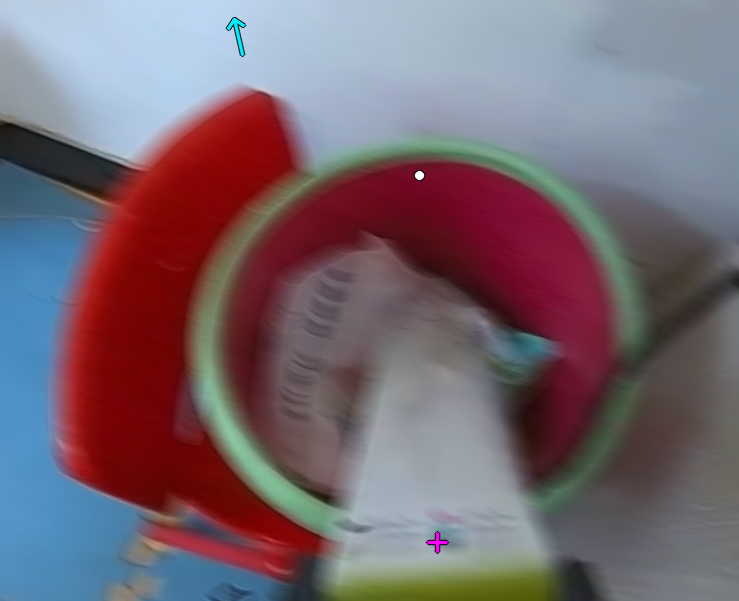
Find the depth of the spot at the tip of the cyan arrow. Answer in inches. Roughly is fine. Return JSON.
{"answer_in": 20}
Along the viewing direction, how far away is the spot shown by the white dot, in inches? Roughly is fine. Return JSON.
{"answer_in": 17}
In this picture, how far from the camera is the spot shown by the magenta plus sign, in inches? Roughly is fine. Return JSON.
{"answer_in": 4}
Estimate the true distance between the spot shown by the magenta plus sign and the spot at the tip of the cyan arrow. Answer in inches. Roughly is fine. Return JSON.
{"answer_in": 20}
